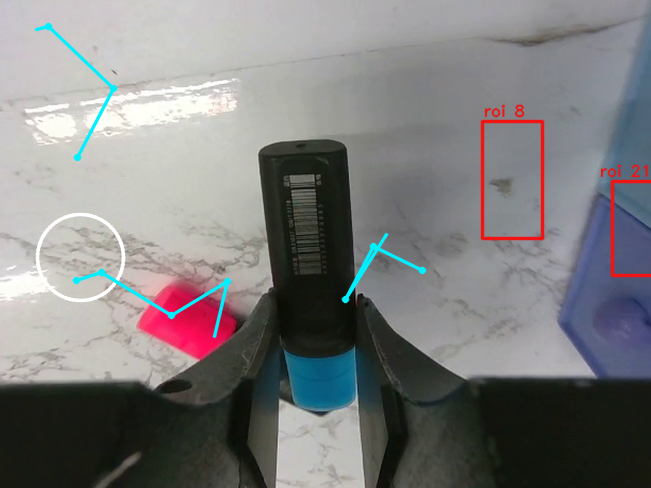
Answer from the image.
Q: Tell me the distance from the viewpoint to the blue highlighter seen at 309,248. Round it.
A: roughly 12 cm
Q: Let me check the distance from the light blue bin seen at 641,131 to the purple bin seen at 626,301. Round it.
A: roughly 6 cm
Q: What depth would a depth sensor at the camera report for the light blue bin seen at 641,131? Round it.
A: roughly 15 cm
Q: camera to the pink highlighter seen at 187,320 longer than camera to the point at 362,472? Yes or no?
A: no
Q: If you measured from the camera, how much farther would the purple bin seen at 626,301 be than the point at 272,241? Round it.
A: roughly 3 cm
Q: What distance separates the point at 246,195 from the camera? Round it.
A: roughly 16 cm
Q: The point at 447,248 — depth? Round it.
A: roughly 18 cm
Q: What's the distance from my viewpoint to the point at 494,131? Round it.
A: roughly 15 cm
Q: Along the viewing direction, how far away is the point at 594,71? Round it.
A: roughly 14 cm
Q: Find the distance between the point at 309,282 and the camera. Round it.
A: roughly 13 cm
